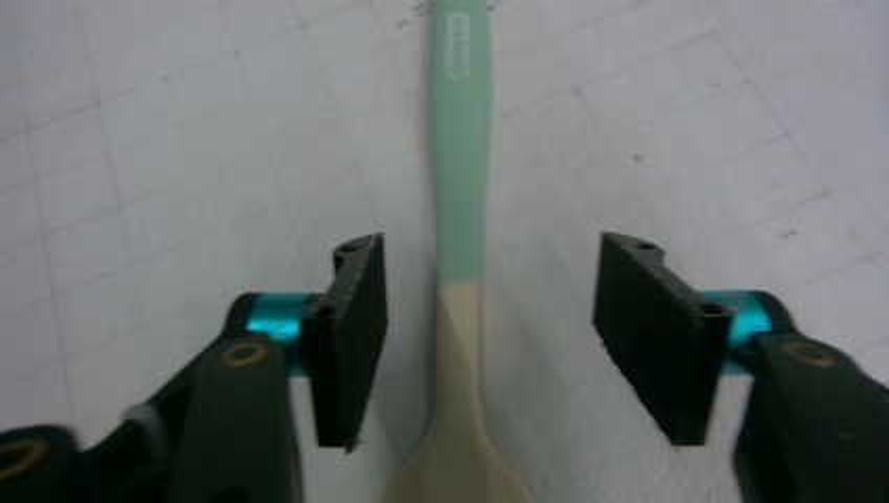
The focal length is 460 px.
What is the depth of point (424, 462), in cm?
11.2
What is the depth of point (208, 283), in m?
0.130
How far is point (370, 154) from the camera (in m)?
0.137
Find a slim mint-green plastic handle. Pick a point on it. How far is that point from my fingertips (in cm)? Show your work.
Where the fingertips would meet: pixel (480, 277), depth: about 11.2 cm
Slim mint-green plastic handle: pixel (462, 47), depth: about 14.3 cm
Ahead = object depth - fingertip depth = 14.3 - 11.2 = 3.1 cm
Right of the fingertips: about -0.3 cm
Down from the fingertips: about -7.1 cm
Straight-line distance = sqrt(ahead^2 + right^2 + down^2) = sqrt(3.1^2 + (-0.3)^2 + (-7.1)^2) = 7.8 cm
